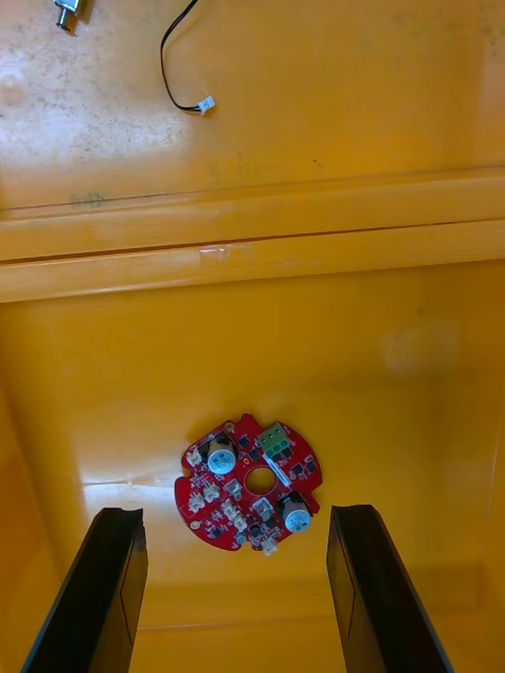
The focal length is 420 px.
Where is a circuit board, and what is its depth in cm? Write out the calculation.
Pixel: (248, 483)
Endpoints: (190, 529), (306, 442)
Apparent span = √((306 − 190)² + (529 − 442)²) = 145 px
Actual span ≈ 9.1 cm
Distance from the camera = focal length × actual span ÷ apparent span = 420 × 9.1 ÷ 145 = 26.4 cm
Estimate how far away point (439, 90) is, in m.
0.198
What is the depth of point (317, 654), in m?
0.295
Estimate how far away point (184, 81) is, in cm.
19.7
